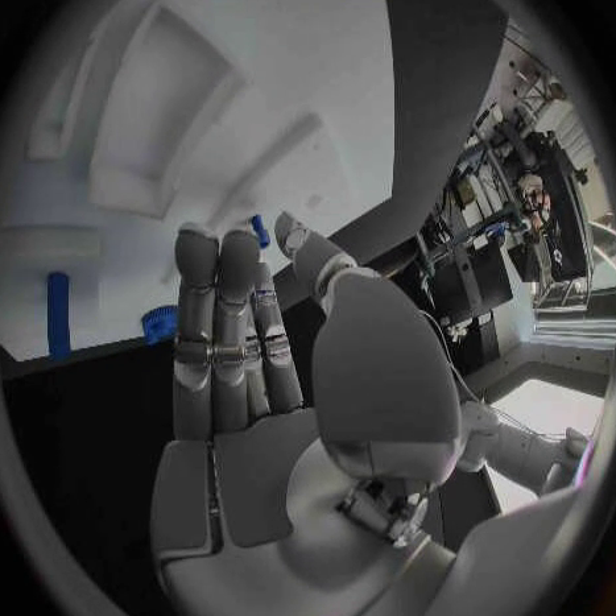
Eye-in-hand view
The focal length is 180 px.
**Question:** How far from the camera would you say the surface at <330, 133> is?
**Answer:** approximately 8.9 cm

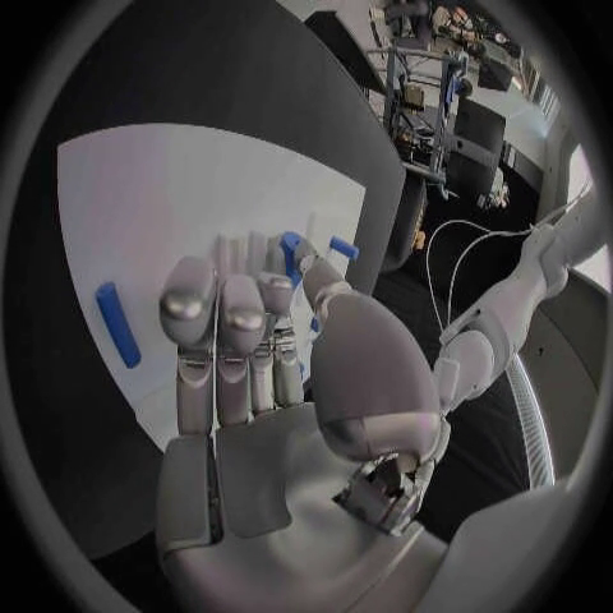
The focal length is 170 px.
**Question:** How far from the camera would you say the surface at <317, 142> is?
**Answer:** approximately 15.7 cm

